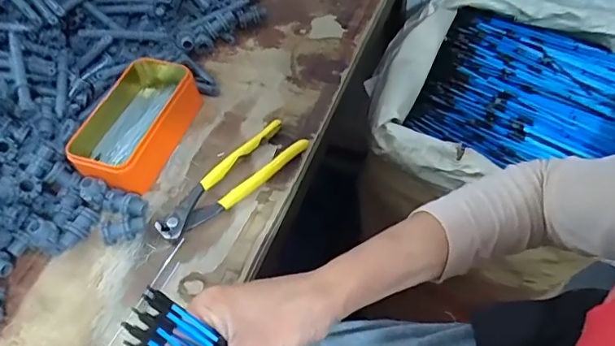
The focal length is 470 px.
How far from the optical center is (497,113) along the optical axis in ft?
2.169

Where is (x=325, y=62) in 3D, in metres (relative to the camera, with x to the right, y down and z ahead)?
(0.021, -0.130, 0.552)

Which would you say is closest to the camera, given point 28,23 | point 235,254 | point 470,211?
point 470,211

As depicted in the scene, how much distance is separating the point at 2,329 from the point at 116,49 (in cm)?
31.9

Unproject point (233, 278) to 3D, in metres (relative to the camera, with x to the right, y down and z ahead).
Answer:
(-0.065, 0.093, 0.414)

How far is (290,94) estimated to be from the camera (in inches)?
20.75

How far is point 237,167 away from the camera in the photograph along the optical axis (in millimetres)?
472

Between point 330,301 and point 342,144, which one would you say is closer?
point 330,301

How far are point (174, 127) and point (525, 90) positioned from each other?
1.570 feet

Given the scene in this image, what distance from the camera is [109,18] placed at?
551mm

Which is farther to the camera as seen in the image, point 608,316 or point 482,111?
point 482,111

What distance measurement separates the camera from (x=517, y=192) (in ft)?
1.271

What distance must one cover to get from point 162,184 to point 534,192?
1.121ft

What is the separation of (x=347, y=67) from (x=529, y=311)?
0.336 meters

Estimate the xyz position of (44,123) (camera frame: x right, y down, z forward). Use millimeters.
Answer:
(-265, -50, 475)

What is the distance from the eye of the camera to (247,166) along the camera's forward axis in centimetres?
47.4

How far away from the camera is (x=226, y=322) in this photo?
28.9 centimetres

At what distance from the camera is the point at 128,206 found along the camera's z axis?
0.440 m

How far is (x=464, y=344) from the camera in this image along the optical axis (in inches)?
18.22

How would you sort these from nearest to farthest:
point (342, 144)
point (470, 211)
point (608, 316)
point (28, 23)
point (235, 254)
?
point (608, 316)
point (470, 211)
point (235, 254)
point (28, 23)
point (342, 144)

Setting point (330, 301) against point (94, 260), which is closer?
point (330, 301)

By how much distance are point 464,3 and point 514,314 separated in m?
0.425

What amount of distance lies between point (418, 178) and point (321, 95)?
0.155 m
